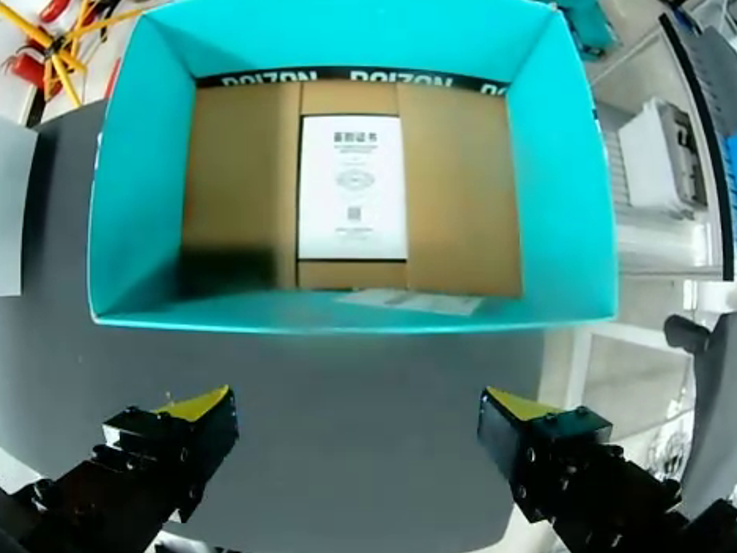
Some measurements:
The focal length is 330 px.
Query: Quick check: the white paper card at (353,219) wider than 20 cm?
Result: Nope.
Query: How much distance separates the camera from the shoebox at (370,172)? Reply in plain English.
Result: Depth: 34.5 cm.
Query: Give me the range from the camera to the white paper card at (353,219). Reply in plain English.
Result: The depth is 34.6 cm.
